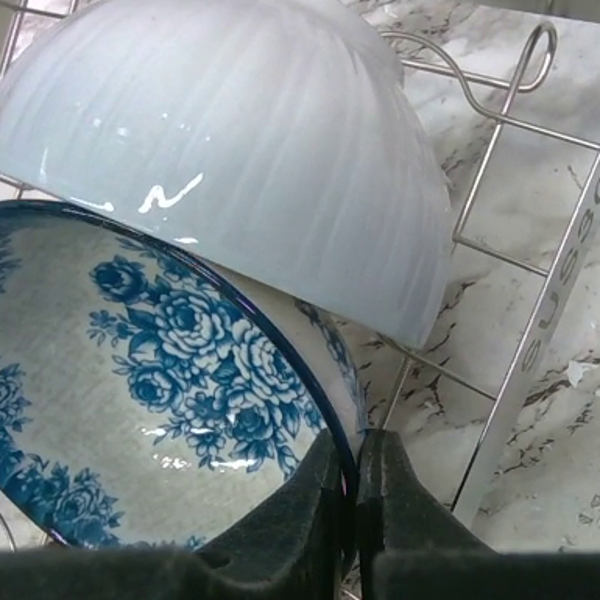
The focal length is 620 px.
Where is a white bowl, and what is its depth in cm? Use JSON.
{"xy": [239, 125], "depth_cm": 10.9}
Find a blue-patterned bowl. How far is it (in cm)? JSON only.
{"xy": [139, 390], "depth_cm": 17.8}
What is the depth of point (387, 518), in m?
0.090
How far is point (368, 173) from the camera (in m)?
0.122
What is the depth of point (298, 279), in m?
0.116
